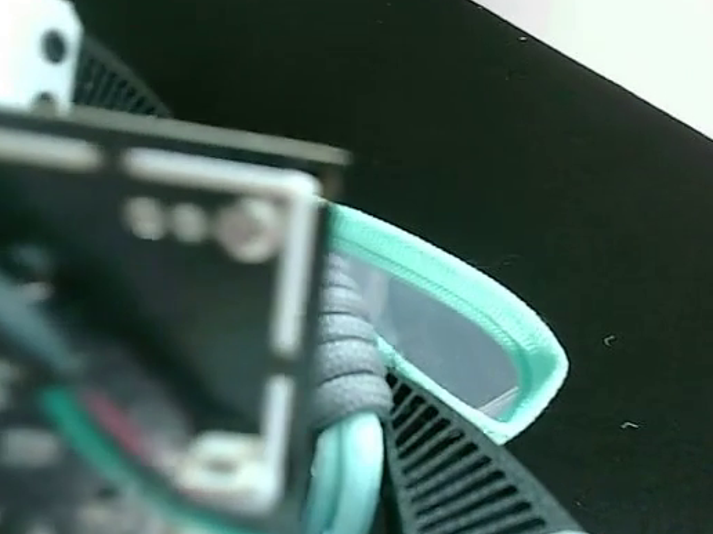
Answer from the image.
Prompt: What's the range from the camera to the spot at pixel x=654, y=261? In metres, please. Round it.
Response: 0.41 m

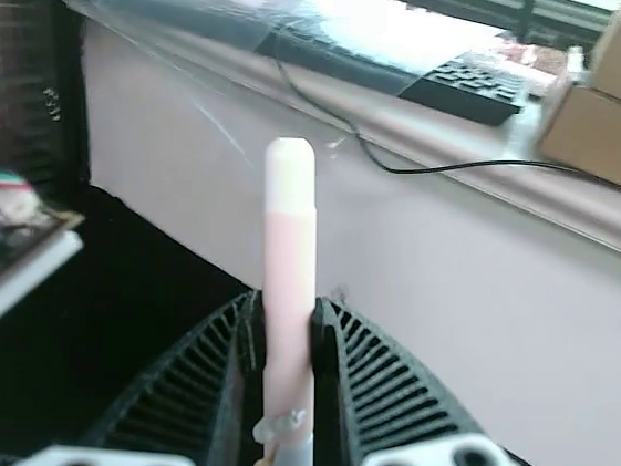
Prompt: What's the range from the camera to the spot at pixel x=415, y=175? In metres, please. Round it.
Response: 0.40 m

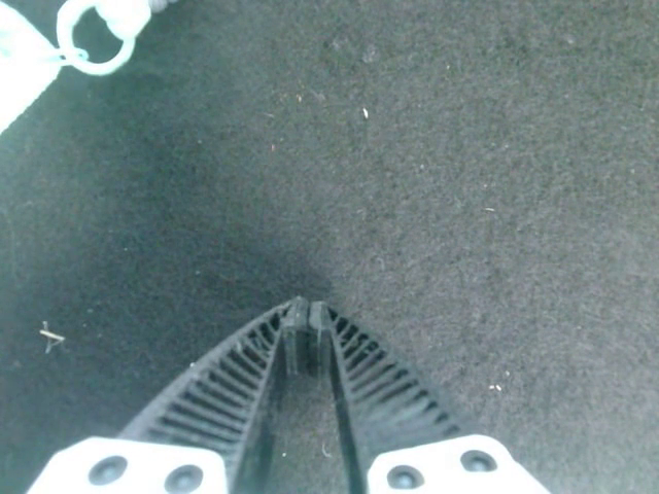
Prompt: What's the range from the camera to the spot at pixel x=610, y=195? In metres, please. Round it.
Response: 0.16 m

